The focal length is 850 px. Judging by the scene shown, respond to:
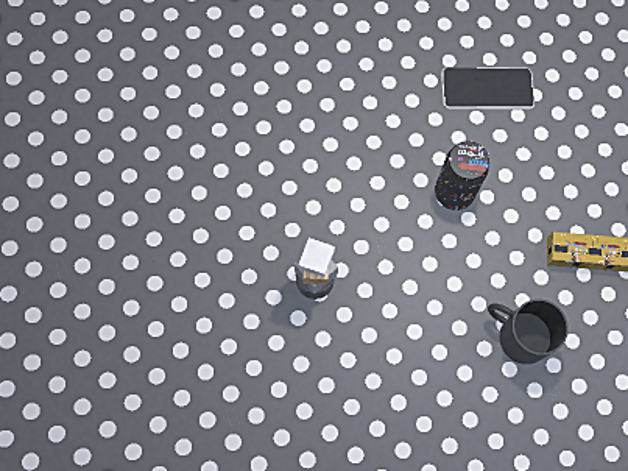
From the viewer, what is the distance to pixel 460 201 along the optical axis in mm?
1333

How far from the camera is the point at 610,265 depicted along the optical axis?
1.32m

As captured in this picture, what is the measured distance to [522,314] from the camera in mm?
1324

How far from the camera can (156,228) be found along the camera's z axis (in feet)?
4.50

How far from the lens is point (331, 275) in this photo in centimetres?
126.9
